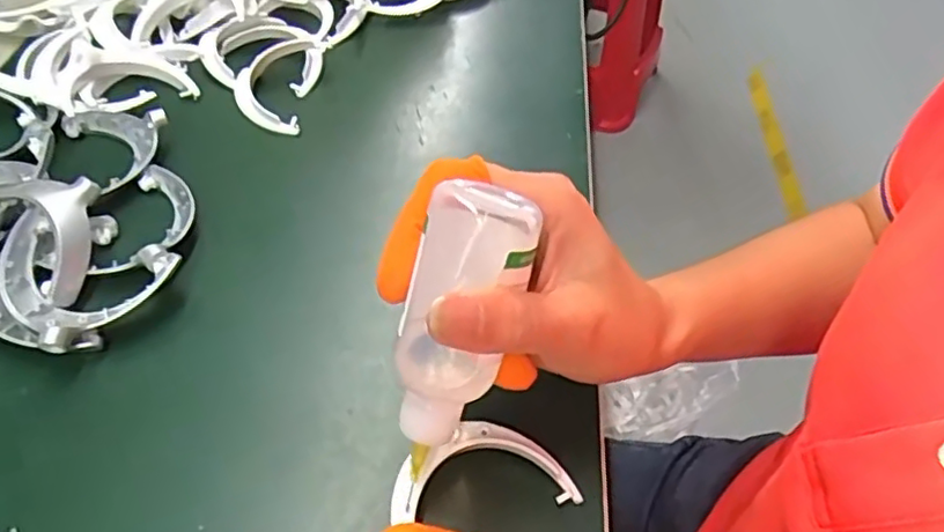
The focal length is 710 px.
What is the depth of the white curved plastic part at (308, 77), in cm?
40.7
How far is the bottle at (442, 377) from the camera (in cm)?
22.8
